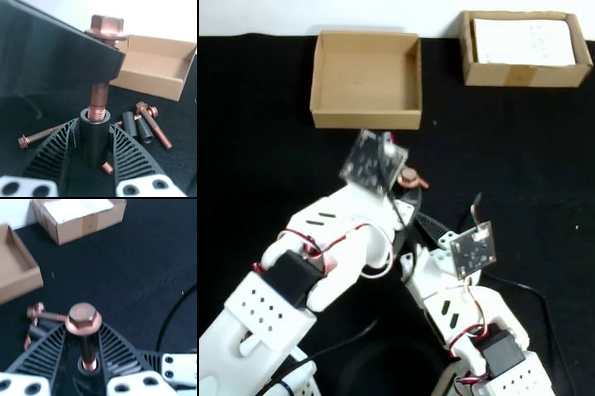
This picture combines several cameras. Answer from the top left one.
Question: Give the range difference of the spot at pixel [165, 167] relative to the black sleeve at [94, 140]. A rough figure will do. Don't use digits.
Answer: Four inches.

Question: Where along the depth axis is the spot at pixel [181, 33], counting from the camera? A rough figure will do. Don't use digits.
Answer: Sixteen inches.

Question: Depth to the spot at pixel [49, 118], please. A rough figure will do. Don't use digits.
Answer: Twelve inches.

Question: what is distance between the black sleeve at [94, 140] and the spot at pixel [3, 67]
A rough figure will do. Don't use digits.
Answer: Three inches.

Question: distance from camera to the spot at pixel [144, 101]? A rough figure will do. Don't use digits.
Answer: Twelve inches.

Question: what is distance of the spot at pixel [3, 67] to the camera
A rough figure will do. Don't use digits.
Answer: Two inches.

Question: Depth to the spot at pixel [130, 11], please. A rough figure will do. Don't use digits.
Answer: Seventeen inches.

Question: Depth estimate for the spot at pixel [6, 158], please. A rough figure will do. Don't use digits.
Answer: Ten inches.

